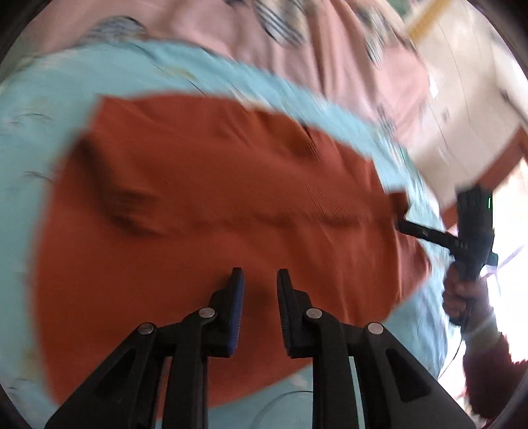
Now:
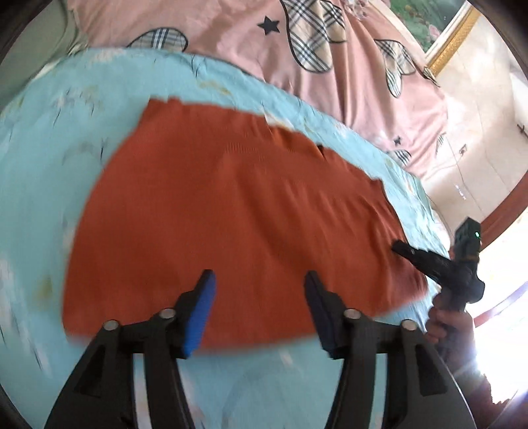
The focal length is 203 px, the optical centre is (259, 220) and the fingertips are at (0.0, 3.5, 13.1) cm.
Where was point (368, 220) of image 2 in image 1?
[366, 201]
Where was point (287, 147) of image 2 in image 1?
[268, 132]
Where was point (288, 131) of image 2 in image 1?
[267, 113]
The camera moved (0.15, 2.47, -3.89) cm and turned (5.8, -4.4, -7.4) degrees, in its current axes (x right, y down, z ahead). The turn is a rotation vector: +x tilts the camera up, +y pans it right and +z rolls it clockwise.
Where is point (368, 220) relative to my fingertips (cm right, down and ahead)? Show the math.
Match in image 1: (366, 201)
Lens distortion: too large to triangulate
Estimated depth ≈ 30.3 cm
Right of the camera ≈ 18.2 cm
Down from the camera ≈ 0.0 cm
Offset = (right, down, depth) - fingertips = (18.2, 0.0, 30.3) - (0.0, 3.5, 13.1) = (18.2, -3.5, 17.2) cm
Would closing now pinch that exact spot? no
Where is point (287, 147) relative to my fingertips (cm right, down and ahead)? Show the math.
Match in image 1: (268, 132)
Lens distortion: too large to triangulate
Estimated depth ≈ 30.4 cm
Right of the camera ≈ 4.4 cm
Down from the camera ≈ -11.5 cm
Offset = (right, down, depth) - fingertips = (4.4, -11.5, 30.4) - (0.0, 3.5, 13.1) = (4.4, -15.0, 17.3) cm
Would closing now pinch that exact spot? no
